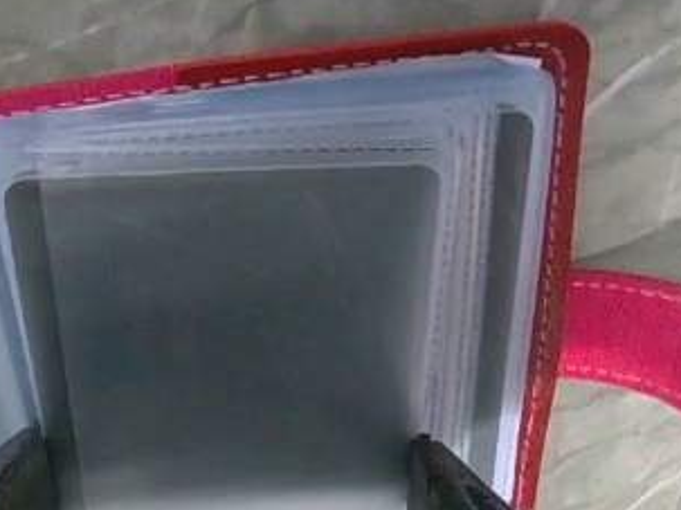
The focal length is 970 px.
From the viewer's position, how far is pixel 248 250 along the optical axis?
12.5 centimetres

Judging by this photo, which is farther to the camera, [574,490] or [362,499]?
[574,490]

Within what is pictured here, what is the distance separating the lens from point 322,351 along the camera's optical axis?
0.441 feet

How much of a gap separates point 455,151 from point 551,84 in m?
0.020

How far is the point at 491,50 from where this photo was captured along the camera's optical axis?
0.139m

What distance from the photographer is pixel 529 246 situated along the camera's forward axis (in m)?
0.147

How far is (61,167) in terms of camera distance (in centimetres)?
11.6

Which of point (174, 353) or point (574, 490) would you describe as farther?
point (574, 490)

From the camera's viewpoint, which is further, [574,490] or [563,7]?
[574,490]

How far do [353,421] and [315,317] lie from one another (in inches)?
0.74

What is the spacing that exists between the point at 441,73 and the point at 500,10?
0.013 m

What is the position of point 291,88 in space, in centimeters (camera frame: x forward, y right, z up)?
(13.0, -0.7, 2.2)

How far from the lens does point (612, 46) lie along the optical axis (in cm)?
14.6

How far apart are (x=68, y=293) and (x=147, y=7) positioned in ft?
0.123

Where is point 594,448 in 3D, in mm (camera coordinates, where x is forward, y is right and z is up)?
(185, 48, -37)

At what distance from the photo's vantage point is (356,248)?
5.07 inches

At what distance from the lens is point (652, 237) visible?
165mm

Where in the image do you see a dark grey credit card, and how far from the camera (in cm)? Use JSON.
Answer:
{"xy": [239, 338], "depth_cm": 13.1}
